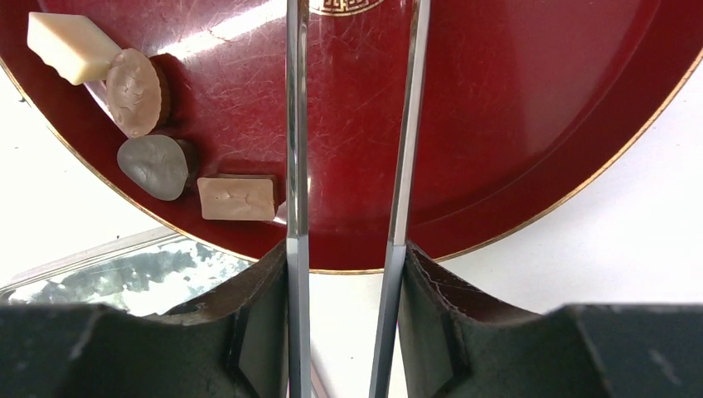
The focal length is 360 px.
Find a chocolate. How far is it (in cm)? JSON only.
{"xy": [138, 87], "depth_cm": 15.7}
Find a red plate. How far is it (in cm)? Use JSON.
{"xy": [555, 74], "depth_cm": 16.2}
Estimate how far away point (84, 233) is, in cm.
20.3
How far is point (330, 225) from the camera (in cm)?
18.9
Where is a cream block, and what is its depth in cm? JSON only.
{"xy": [74, 47], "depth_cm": 14.7}
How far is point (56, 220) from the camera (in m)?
0.201
